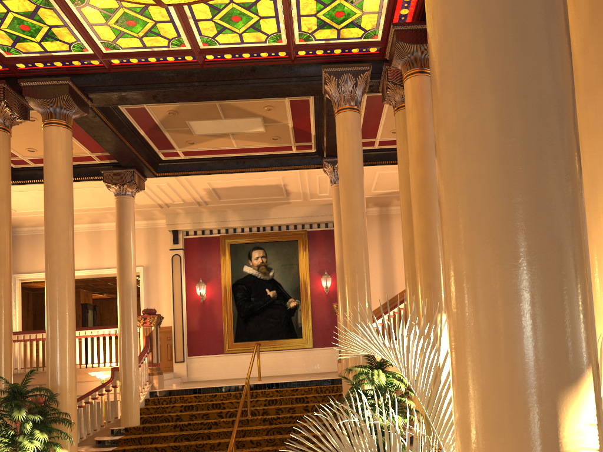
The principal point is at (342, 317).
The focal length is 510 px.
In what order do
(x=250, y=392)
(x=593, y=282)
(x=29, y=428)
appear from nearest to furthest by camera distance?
1. (x=593, y=282)
2. (x=29, y=428)
3. (x=250, y=392)

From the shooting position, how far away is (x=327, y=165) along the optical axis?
10.0 metres

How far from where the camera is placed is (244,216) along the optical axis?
14.6 m

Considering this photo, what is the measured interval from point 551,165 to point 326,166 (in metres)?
9.35

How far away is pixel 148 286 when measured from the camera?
1499 cm

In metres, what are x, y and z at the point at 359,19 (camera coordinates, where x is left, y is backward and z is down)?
(-0.17, -6.35, -3.70)

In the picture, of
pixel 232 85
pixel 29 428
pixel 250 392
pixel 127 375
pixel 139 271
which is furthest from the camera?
pixel 139 271

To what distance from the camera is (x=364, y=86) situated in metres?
7.08

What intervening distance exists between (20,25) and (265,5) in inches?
114

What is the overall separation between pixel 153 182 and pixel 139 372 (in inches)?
179

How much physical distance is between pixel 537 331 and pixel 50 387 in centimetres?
689

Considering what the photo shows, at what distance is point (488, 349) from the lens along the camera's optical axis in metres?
1.16

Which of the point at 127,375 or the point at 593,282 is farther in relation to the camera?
the point at 127,375

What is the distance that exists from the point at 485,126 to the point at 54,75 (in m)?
7.83

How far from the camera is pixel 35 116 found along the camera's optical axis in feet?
27.1

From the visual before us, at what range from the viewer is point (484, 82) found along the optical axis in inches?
46.5

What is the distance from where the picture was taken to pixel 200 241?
14.9 meters

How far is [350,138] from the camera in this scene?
691 cm

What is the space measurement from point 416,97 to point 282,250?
30.2 feet

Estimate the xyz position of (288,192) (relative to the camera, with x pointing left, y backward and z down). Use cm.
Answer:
(143, -1336, -325)

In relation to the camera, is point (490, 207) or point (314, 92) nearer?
point (490, 207)

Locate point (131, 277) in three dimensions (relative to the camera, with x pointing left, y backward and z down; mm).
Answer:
(4092, -9911, -768)
